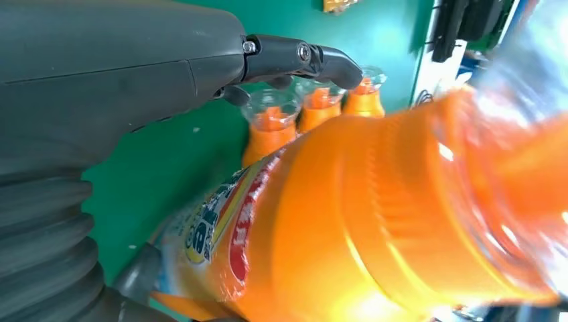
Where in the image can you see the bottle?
[375,222]

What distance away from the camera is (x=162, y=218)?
0.260 meters

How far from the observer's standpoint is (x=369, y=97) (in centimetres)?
40.7
